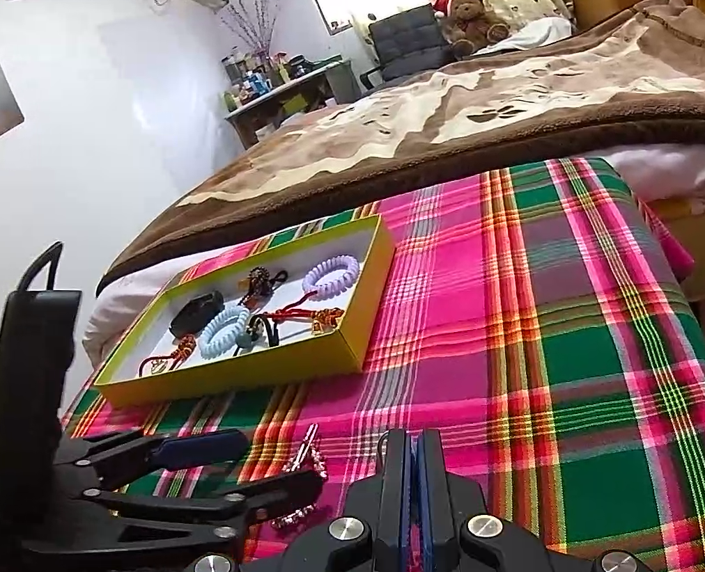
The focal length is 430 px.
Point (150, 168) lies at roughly 192.8 centimeters from the camera.
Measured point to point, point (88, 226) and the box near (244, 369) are 168.6 centimeters apart.
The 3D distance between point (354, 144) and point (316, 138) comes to 30.9 centimeters.
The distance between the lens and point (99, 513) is 12.0 centimeters.
